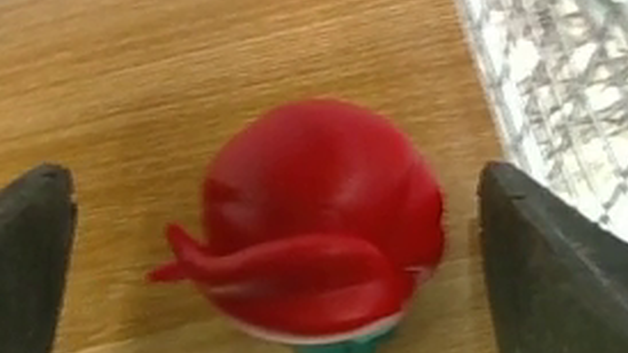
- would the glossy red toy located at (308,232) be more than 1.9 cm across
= yes
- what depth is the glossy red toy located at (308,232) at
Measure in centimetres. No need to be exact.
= 12
